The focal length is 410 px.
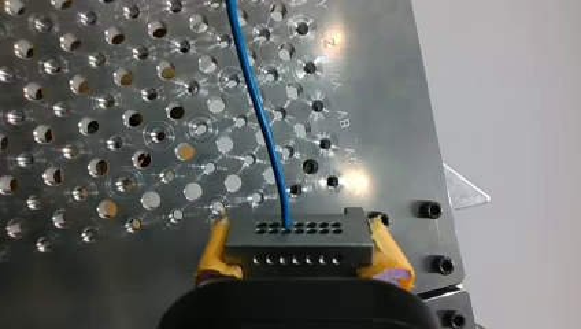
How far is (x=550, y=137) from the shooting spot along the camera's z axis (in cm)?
25.3

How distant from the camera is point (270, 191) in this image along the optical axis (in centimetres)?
20.8

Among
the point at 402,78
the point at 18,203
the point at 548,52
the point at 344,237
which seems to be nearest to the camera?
the point at 344,237

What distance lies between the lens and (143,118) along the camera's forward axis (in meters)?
0.199

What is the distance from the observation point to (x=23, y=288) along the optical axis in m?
0.190

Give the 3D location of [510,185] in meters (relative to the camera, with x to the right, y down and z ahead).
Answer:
(0.131, 0.006, 0.248)

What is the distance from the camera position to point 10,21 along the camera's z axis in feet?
0.622

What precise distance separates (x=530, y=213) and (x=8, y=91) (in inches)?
11.34

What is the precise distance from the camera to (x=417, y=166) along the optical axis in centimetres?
22.0

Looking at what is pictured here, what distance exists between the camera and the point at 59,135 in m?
0.193

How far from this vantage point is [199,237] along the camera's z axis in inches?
7.95

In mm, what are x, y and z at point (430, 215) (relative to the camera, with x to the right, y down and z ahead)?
(73, 21, 216)

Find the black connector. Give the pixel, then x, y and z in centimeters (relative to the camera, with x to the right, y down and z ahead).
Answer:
(298,241), at (0.2, 1.7, 10.7)

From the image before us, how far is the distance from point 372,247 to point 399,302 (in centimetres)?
3.2

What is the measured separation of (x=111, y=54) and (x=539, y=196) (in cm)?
25.2

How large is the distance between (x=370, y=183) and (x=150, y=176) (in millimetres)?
111

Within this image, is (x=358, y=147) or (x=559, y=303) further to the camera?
(x=559, y=303)

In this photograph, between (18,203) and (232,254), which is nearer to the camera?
(232,254)
